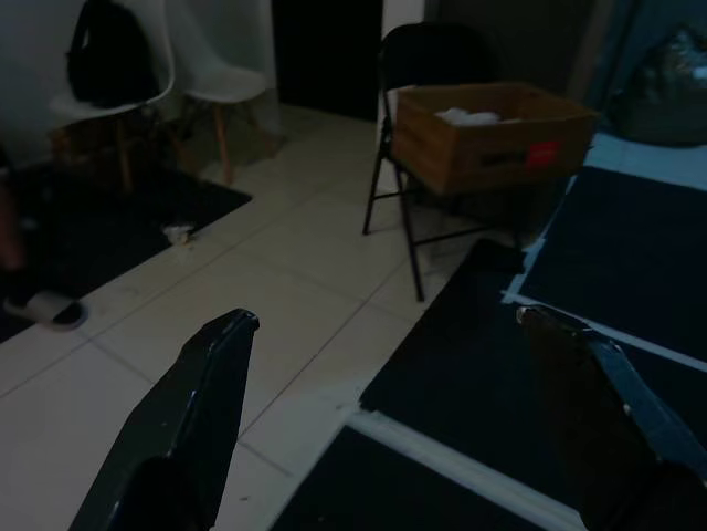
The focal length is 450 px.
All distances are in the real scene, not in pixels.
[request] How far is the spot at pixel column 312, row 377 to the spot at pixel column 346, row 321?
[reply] 21.9 cm
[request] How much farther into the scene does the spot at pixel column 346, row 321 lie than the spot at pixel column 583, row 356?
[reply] 123.8 cm
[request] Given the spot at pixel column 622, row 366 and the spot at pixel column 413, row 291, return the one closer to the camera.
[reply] the spot at pixel column 622, row 366
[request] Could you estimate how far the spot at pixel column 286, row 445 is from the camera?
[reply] 101.2 cm
